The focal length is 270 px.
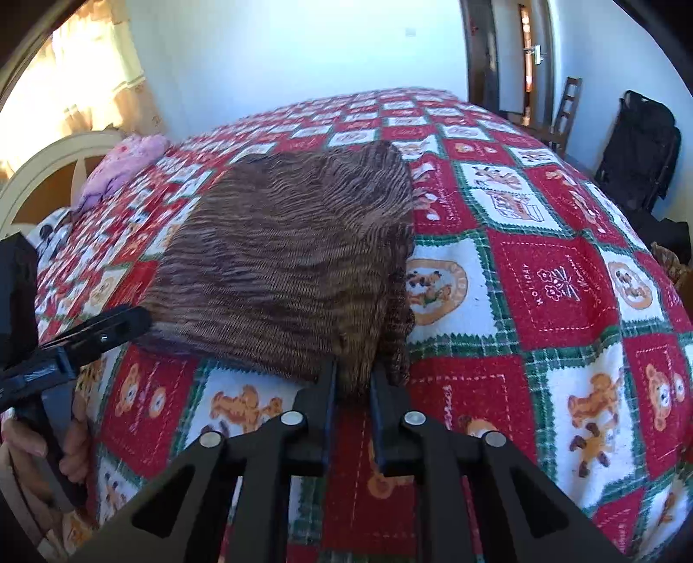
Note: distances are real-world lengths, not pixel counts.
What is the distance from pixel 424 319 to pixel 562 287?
0.333ft

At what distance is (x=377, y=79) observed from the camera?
1.467m

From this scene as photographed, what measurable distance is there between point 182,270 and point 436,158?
29.2 centimetres

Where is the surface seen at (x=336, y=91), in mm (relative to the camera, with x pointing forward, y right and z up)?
(1536, -55, 1461)

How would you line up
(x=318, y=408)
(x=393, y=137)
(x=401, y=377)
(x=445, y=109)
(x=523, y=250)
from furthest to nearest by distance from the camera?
(x=445, y=109)
(x=393, y=137)
(x=523, y=250)
(x=401, y=377)
(x=318, y=408)

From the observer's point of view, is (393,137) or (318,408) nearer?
(318,408)

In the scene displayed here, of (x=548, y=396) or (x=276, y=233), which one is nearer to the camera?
(x=548, y=396)

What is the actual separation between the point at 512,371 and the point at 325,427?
0.313ft

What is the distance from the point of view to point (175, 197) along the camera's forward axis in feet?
1.175

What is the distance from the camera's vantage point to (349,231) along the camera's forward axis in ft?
0.545

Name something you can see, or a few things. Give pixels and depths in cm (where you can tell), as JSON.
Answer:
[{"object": "red-and-white patchwork teddy-bear bedspread", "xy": [558, 276], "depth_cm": 13.6}, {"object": "brown striped knit garment", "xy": [286, 268], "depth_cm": 15.3}, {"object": "pink crumpled cloth", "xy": [126, 163]}]

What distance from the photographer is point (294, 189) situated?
21.5 cm

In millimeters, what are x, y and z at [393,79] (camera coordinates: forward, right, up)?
(1458, 362, 1559)

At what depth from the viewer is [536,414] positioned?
8.9 cm

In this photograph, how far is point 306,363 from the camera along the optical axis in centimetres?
12.0

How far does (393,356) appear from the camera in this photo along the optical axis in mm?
116

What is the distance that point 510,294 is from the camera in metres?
0.137

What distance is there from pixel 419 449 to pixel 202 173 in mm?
522
